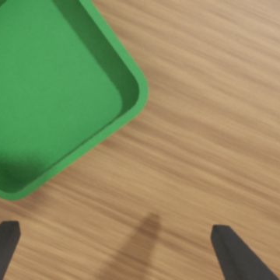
Input: How far back from the lens is the tray at (24, 87)?
A: 7.4 cm B: 14.3 cm
Output: B
Input: How far do you reckon pixel (10, 74) is from the tray at (24, 87)?
A: 2.0 cm B: 1.0 cm C: 4.2 cm D: 8.7 cm
Output: B
Input: In this image, is pixel (139, 74) over 7 cm away from the camera?
A: No B: Yes
Output: B
Input: what is distance of pixel (206, 213) to the camera
A: 30.4 cm B: 15.8 cm
Output: B
